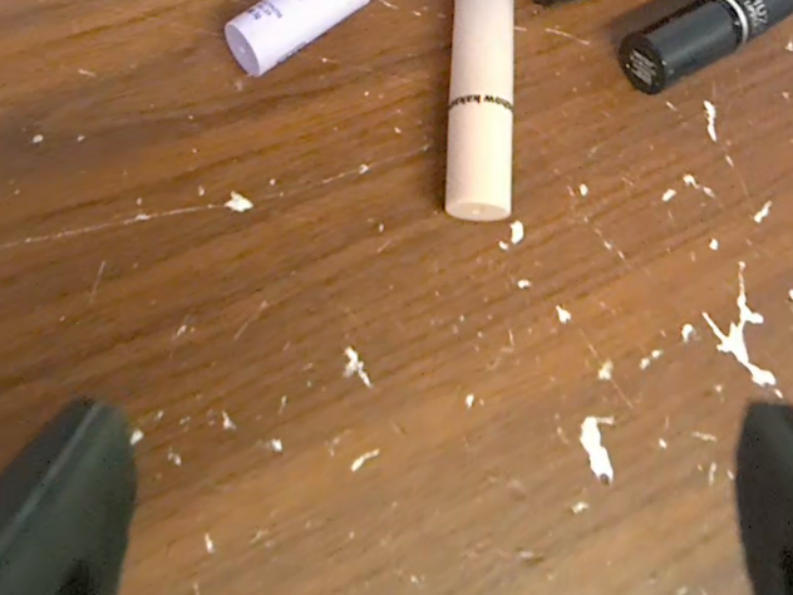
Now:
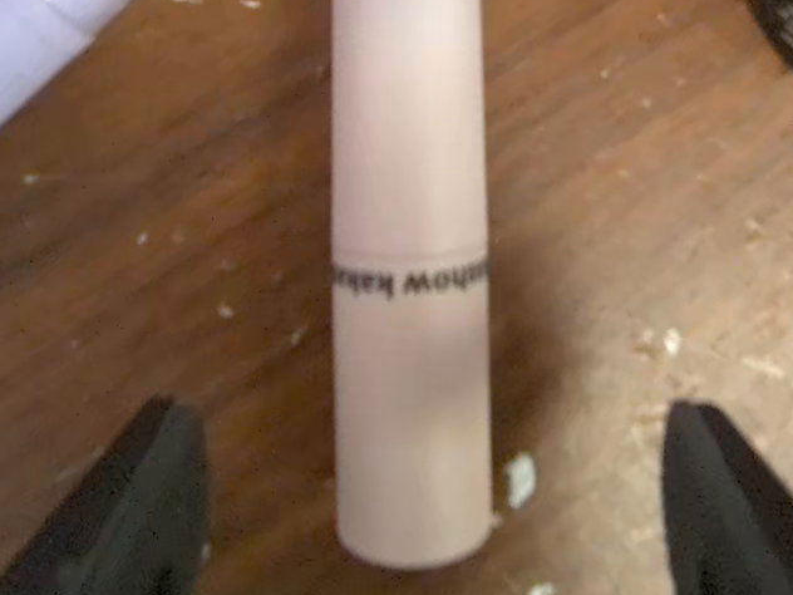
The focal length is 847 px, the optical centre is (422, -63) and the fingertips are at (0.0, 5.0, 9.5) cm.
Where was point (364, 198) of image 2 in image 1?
[470, 69]
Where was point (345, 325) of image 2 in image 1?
[457, 118]
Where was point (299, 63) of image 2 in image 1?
[433, 39]
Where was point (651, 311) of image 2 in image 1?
[574, 175]
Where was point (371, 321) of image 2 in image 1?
[470, 113]
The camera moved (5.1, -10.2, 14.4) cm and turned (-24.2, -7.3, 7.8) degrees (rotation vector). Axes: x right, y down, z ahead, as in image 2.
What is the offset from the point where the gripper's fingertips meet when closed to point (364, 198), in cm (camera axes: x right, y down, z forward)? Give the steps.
Match in image 1: (470, 69)
Lens distortion: small
With the camera's turn undone = (470, 69) rotated by (24.2, 7.3, -7.8) degrees = (577, -312)
Parallax in y = -312 - 198 = -510 px
Pixels from centre = -312 - (-63) = -249 px
Depth = (focal length * move down - pixels from centre * move ahead) / parallax = (847 * (-10.2) - (-249) * 14.4) / (-510) = (-8639.4 - (-3585.6)) / (-510) = -5053.8 / (-510) = 9.9 cm
Right of the camera: about -0.7 cm
Down from the camera: about 2.8 cm
From the fingertips = (right, down, depth) - fingertips = (-0.7, 2.8, 9.9) - (0.0, 5.0, 9.5) = (-0.7, -2.2, 0.4) cm
Between the fingers? no
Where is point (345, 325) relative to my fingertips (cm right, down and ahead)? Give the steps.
Match in image 1: (457, 118)
Lens distortion: small
With the camera's turn undone = (457, 118) rotated by (24.2, 7.3, -7.8) degrees = (568, -259)
Parallax in y = -259 - 325 = -584 px
Pixels from centre = -259 - (-63) = -196 px
Depth = (focal length * move down - pixels from centre * move ahead) / parallax = (847 * (-10.2) - (-196) * 14.4) / (-584) = (-8639.4 - (-2822.4)) / (-584) = -5817 / (-584) = 10.0 cm
Right of the camera: about -0.9 cm
Down from the camera: about 4.2 cm
From the fingertips = (right, down, depth) - fingertips = (-0.9, 4.2, 10.0) - (0.0, 5.0, 9.5) = (-0.9, -0.8, 0.5) cm
Between the fingers? maybe
